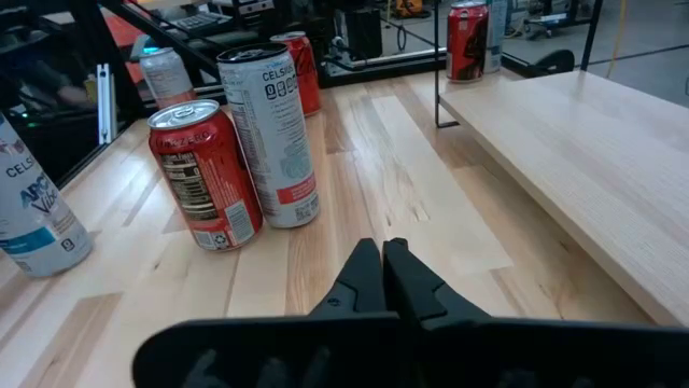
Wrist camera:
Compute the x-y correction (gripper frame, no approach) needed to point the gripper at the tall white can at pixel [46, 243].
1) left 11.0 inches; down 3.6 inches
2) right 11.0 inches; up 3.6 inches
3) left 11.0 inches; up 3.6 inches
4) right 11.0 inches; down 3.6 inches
1

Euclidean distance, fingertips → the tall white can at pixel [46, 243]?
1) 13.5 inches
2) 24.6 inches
1

